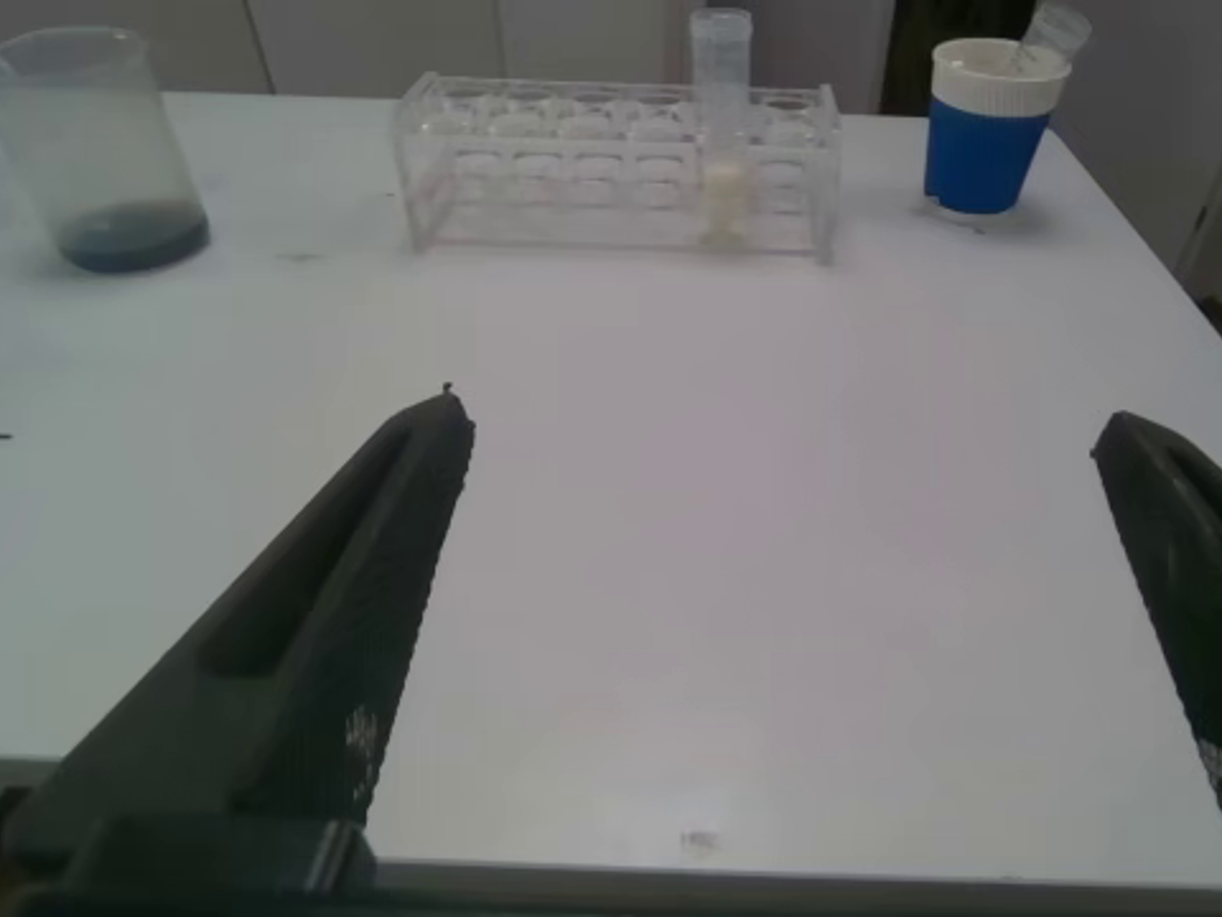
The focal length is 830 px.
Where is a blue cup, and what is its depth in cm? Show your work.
Pixel: (994, 92)
Endpoints: (931, 122), (1043, 132)
Size in pixels = √((1043 − 931)² + (132 − 122)²) = 112 px
True size ≈ 6.3 cm
Depth = focal length × true size ÷ size in pixels = 830 × 6.3 ÷ 112 = 46.7 cm
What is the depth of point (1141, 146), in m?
1.452
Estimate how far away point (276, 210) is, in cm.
50.1
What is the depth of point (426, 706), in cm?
25.0
